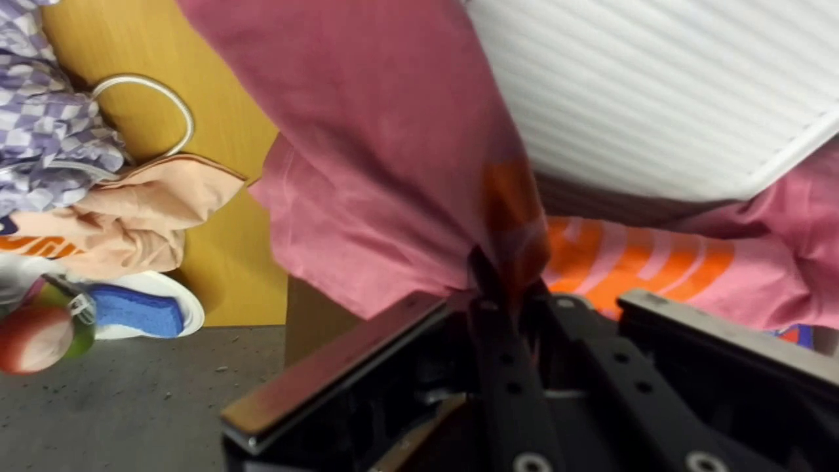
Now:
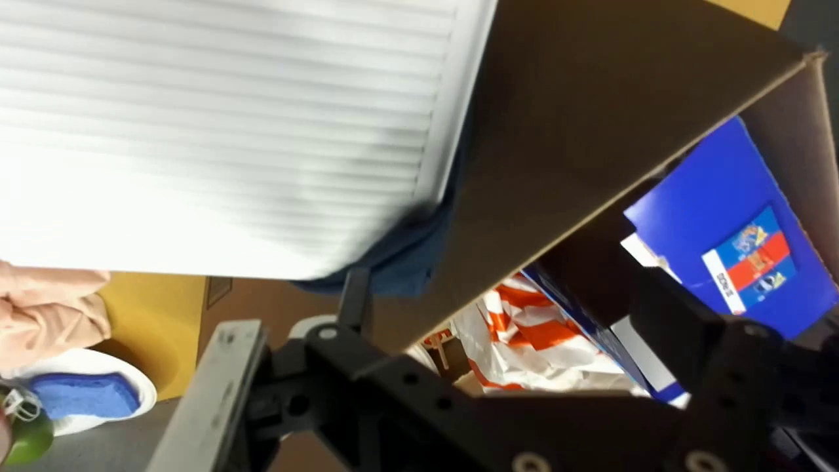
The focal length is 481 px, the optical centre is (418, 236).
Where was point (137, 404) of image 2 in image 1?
[182, 327]
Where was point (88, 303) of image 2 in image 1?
[176, 235]
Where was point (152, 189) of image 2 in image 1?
hidden
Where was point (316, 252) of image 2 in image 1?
hidden
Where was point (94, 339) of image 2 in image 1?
[169, 266]
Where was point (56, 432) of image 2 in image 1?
[96, 336]
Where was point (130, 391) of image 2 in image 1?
[180, 315]
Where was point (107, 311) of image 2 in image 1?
[185, 245]
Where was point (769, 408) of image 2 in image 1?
on the gripper
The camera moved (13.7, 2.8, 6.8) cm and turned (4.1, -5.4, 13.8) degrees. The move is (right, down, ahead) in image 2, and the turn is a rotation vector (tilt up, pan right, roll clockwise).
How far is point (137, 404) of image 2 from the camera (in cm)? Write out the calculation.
Match in image 1: (182, 327)
Lens distortion: small
With the camera's turn undone = (182, 327) rotated by (-4.1, 5.4, -13.8) degrees = (263, 406)
Parallax in x = 263 - 137 = 126 px
Pixels from centre = 263 - 418 = -155 px
Depth = (focal length · move right - pixels from centre · move ahead) / parallax = (481 · 13.7 - (-155) · 6.8) / 126 = (6589.7 - (-1054)) / 126 = 7643.7 / 126 = 60.7 cm
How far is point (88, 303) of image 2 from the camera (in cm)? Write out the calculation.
Match in image 1: (176, 235)
Lens distortion: small
With the camera's turn undone = (176, 235) rotated by (-4.1, 5.4, -13.8) degrees = (239, 319)
Parallax in x = 239 - 88 = 151 px
Pixels from centre = 239 - 418 = -179 px
Depth = (focal length · move right - pixels from centre · move ahead) / parallax = (481 · 13.7 - (-179) · 6.8) / 151 = (6589.7 - (-1217.2)) / 151 = 7806.9 / 151 = 51.7 cm
